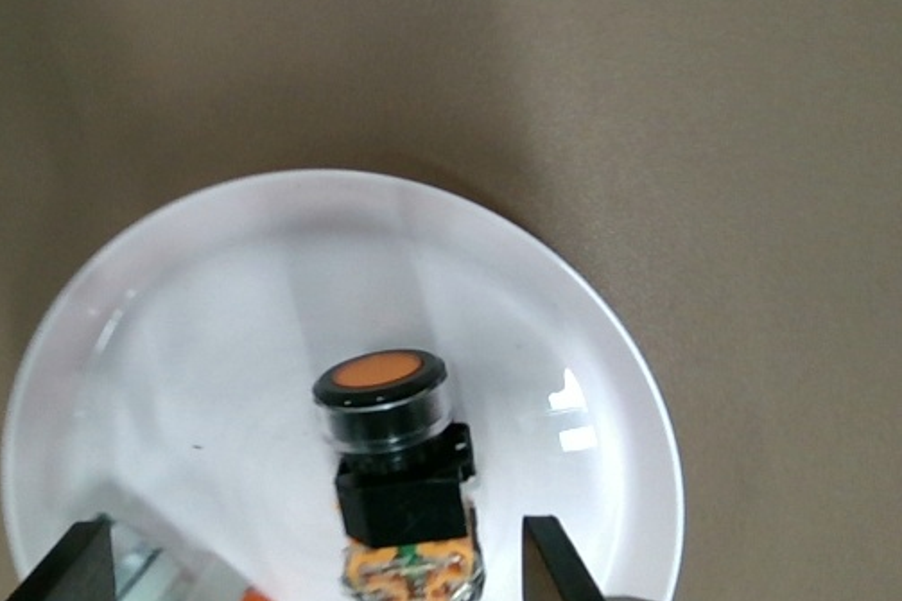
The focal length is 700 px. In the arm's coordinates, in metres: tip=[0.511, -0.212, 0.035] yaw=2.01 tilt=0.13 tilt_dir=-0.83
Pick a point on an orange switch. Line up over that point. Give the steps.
Orange switch: at (395, 481)
Going straight down, the gripper lands at: (327, 500)
Error right in the picture ≈ 0.018 m
Error up in the picture ≈ 0.008 m
Picture right, in the arm's axes = (cos(yaw), sin(yaw)) = (cos(2.01), sin(2.01)) = (-0.425, 0.905)
Picture up, in the arm's axes = (-sin(yaw), cos(yaw)) = (-0.905, -0.425)
Move = error right × picture right + error up × picture up = 0.018 × (-0.425, 0.905) + 0.008 × (-0.905, -0.425) = (-0.015, 0.013) m
Goal = tip + move = (0.511, -0.212) + (-0.015, 0.013) = (0.496, -0.199) m
Length of the move = √((-0.015)² + 0.013²) = 0.01985 m
Lined up already (within 0.02 m)? 0.01985 < 0.02, so yes
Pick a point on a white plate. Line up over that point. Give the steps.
White plate: at (234, 311)
Going straight down, the gripper lands at: (327, 500)
Error right in the picture ≈ -0.028 m
Error up in the picture ≈ 0.045 m
Picture right, in the arm's axes = (cos(yaw), sin(yaw)) = (cos(2.01), sin(2.01)) = (-0.425, 0.905)
Picture up, in the arm's axes = (-sin(yaw), cos(yaw)) = (-0.905, -0.425)
Move = error right × picture right + error up × picture up = -0.028 × (-0.425, 0.905) + 0.045 × (-0.905, -0.425) = (-0.029, -0.044) m
Goal = tip + move = (0.511, -0.212) + (-0.029, -0.044) = (0.482, -0.256) m
Length of the move = √((-0.029)² + (-0.044)²) = 0.053 m
Lined up already (within 0.02 m)? 0.053 ≥ 0.02, so no
